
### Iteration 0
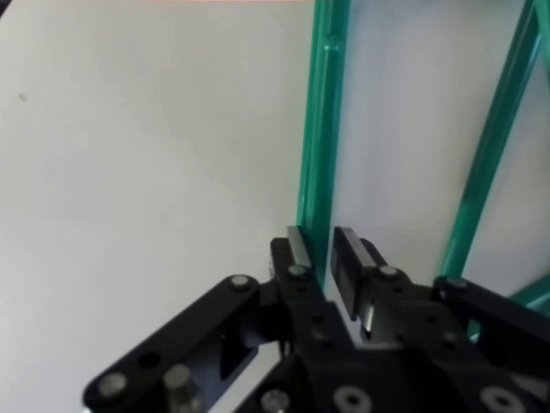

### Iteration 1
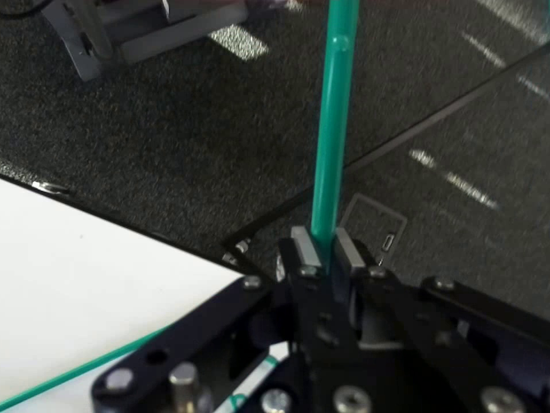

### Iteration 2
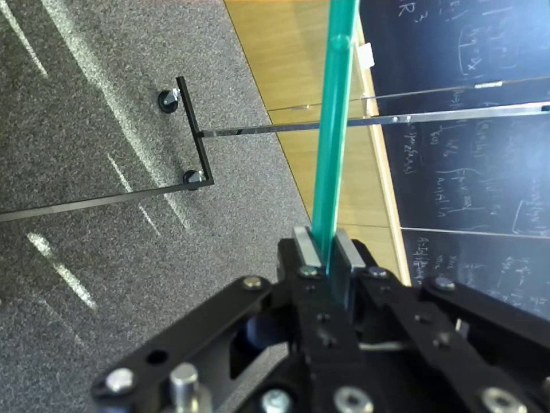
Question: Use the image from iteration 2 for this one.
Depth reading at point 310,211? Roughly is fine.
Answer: Estimated at 321 centimeters.

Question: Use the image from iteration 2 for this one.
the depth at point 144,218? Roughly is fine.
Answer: It's about 168 centimeters away.

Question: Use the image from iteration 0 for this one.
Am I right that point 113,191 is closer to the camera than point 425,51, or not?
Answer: no

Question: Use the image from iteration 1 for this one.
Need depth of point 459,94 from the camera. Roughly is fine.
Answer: The camera is 137 centimeters from point 459,94.

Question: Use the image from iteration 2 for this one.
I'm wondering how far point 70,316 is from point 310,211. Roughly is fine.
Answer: About 214 centimeters.

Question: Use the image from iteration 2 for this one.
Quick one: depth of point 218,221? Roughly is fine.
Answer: About 216 centimeters from the camera.

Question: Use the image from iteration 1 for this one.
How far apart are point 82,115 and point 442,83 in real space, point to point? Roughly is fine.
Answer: 114 centimeters or so.

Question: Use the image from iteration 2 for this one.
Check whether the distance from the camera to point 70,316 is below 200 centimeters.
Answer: yes

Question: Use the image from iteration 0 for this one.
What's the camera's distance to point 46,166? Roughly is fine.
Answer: Depth: 17 centimeters.

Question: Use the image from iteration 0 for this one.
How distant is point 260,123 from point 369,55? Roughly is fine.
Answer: Around 5 centimeters, point to point.

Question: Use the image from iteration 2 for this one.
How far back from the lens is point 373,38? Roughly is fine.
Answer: Around 208 centimeters.

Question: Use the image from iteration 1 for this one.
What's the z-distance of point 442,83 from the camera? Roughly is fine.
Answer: Point 442,83 sits about 135 centimeters away.

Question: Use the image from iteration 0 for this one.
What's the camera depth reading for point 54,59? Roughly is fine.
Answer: Depth: 15 centimeters.

